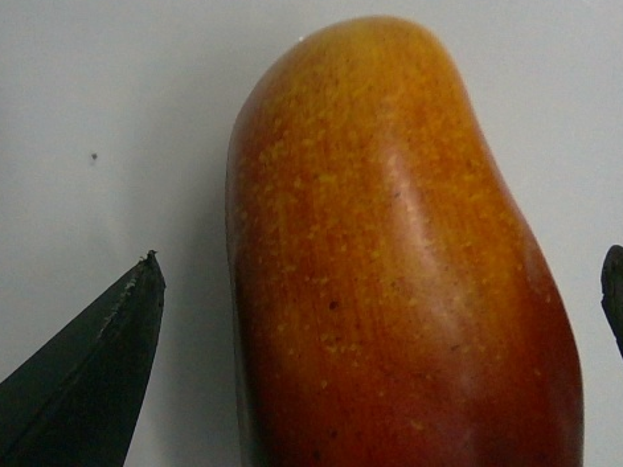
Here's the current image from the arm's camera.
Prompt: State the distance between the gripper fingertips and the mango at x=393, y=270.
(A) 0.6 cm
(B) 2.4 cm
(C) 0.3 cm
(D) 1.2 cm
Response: (B) 2.4 cm

